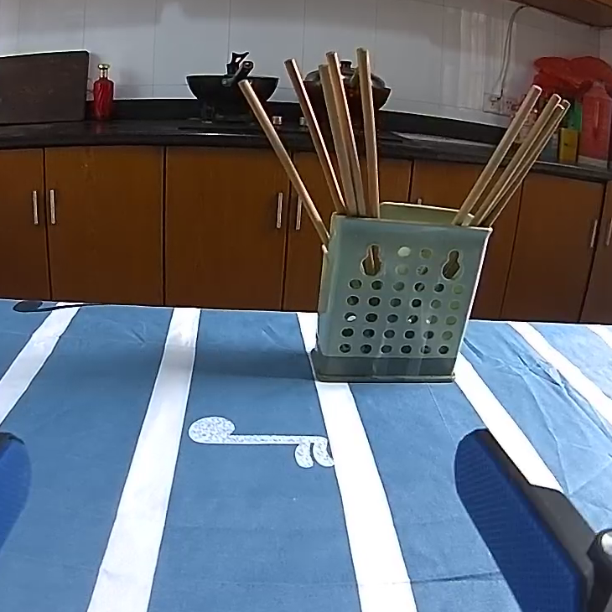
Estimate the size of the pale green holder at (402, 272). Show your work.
True span ≈ 15.4 cm
Edge pixels: (388, 380), (412, 204)
Span in pixels = √((412 − 388)² + (380 − 204)²) = 178 px
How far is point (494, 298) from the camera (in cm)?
164.5
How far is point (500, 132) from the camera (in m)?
1.973
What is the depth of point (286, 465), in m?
0.321
